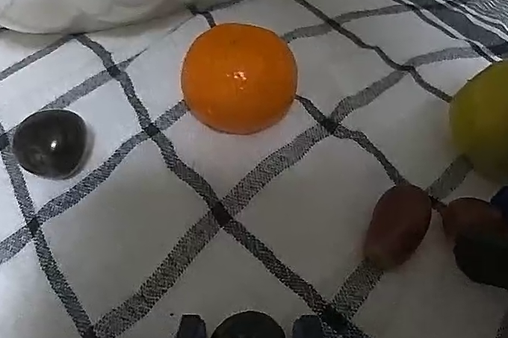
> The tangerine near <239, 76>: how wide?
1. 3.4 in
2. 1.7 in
2. 1.7 in
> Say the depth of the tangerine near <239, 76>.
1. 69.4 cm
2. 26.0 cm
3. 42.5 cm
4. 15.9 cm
4. 15.9 cm
